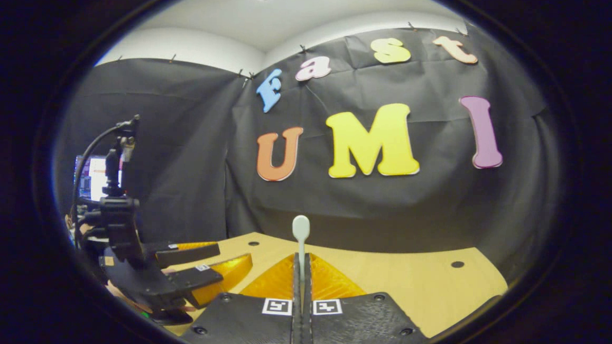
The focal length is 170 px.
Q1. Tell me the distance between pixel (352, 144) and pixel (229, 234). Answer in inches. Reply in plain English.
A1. roughly 38.4 inches

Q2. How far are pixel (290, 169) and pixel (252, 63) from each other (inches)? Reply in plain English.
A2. 61.4 inches or so.

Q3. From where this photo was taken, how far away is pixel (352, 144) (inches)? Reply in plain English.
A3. 27.8 inches, roughly.

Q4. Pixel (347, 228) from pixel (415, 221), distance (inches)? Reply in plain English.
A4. Around 11.0 inches.

